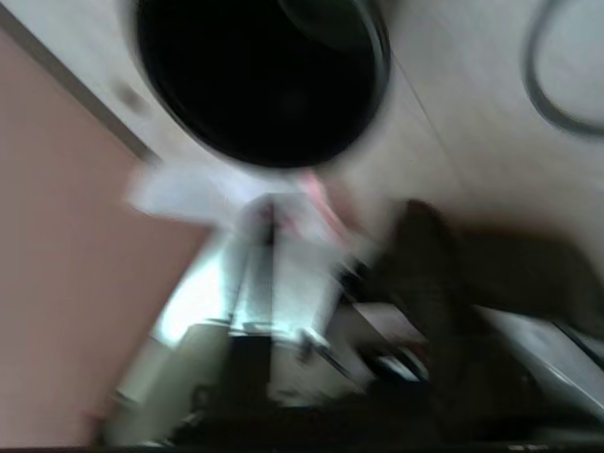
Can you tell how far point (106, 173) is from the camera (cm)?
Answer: 86.3 centimetres
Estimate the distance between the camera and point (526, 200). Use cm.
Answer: 68.7 centimetres
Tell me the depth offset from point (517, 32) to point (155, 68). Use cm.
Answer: -8.7 centimetres
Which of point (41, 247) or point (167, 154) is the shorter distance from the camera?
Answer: point (41, 247)
